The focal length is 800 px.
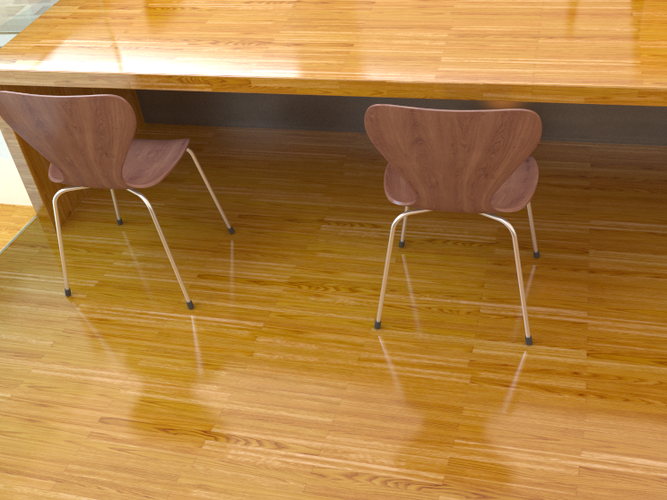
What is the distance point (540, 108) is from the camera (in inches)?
109

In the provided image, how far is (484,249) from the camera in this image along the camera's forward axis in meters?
2.42

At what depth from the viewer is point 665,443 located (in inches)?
71.5

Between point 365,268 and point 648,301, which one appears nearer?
point 648,301

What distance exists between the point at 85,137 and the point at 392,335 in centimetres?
96

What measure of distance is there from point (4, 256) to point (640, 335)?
1987mm

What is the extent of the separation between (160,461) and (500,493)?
0.81 m

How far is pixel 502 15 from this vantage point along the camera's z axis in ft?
7.42

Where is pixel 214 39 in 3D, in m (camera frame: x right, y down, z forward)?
(-0.35, -0.61, 2.33)

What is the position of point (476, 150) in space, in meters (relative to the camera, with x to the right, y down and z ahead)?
(0.32, -0.22, 1.76)

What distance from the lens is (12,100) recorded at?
6.57 feet

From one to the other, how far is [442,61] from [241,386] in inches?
39.4

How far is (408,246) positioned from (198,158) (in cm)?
97

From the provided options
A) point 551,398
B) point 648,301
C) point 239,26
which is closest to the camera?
point 551,398

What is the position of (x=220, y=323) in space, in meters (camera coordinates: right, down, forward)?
(-0.32, 0.21, 2.28)

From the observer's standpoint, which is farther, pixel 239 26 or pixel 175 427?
pixel 239 26

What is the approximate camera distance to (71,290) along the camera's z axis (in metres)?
2.46

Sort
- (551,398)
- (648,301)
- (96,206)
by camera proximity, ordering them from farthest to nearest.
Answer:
(96,206), (648,301), (551,398)

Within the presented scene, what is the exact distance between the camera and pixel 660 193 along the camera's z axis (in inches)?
100

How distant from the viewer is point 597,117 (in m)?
2.74

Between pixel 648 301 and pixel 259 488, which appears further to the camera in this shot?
pixel 648 301

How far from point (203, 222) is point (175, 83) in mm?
596

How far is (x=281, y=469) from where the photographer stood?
1.87 metres
